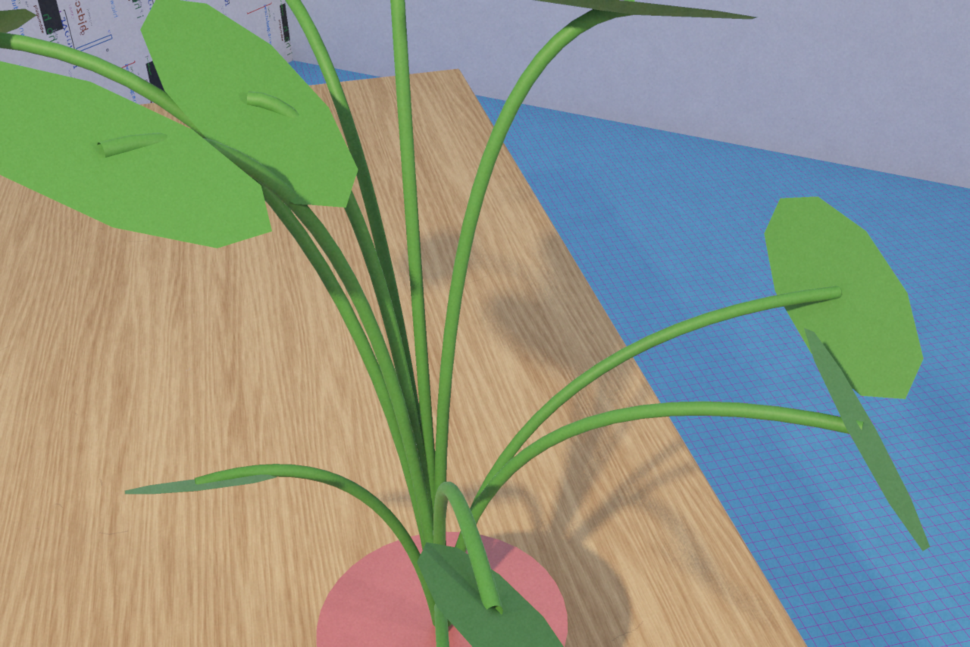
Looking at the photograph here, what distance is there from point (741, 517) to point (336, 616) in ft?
4.252

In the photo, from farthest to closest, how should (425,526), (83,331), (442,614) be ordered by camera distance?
(83,331), (425,526), (442,614)

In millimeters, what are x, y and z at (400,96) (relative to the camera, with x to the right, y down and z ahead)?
(-23, -61, 289)

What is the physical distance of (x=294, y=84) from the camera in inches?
11.17

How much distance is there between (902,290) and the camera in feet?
1.046

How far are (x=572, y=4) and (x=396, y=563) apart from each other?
235 mm

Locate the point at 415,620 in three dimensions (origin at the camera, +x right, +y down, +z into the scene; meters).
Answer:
(-0.025, 0.108, 0.388)

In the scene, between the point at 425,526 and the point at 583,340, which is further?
the point at 583,340

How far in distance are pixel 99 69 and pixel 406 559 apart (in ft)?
0.722

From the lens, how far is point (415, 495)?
1.143 ft

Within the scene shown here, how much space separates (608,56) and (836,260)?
252.9 centimetres

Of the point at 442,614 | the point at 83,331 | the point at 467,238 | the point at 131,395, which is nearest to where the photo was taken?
the point at 467,238

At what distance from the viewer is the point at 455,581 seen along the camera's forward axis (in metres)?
0.238

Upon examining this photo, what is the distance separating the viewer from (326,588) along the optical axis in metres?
0.511

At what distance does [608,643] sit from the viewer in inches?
18.81

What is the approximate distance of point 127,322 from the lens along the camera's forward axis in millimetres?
712

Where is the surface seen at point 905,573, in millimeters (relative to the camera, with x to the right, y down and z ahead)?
(588, 350, 1494)

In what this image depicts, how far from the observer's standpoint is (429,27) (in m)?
3.004

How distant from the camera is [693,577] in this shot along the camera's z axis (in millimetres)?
508

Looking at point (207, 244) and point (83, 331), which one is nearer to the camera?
point (207, 244)

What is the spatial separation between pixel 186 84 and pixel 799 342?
71.72 inches
